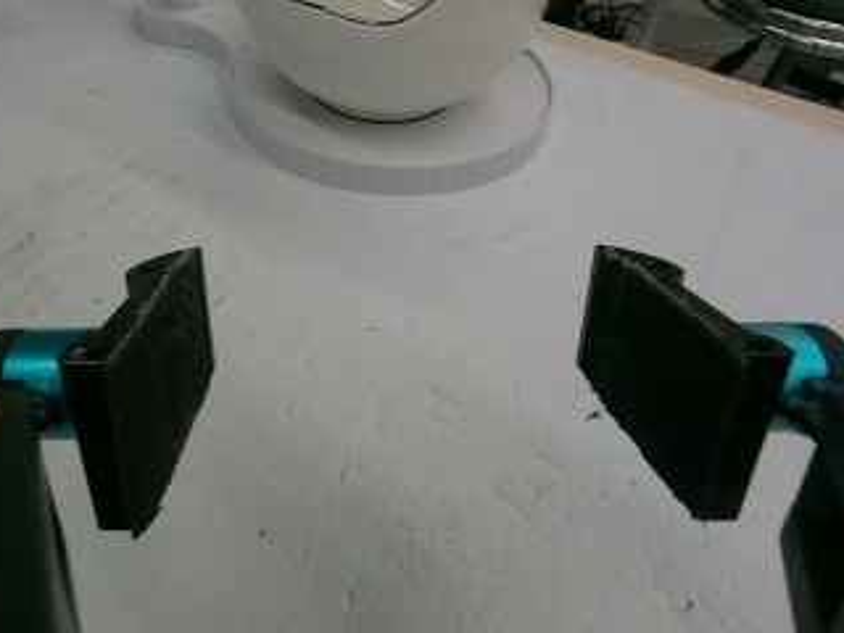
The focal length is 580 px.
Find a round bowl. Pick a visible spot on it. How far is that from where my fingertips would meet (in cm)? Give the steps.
Where the fingertips would meet: pixel (395, 349), depth ~ 11.2 cm
Round bowl: pixel (391, 59), depth ~ 21.6 cm
Ahead = object depth - fingertip depth = 21.6 - 11.2 = 10.4 cm
Right of the fingertips ~ 0.7 cm
Down from the fingertips ~ -10.4 cm
Total distance = sqrt(ahead**2 + right**2 + down**2) = sqrt(10.4**2 + 0.7**2 + (-10.4)**2) = 14.7 cm
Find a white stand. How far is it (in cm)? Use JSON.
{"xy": [447, 151], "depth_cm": 25.4}
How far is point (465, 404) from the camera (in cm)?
18.5
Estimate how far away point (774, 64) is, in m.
0.860
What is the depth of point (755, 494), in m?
0.169
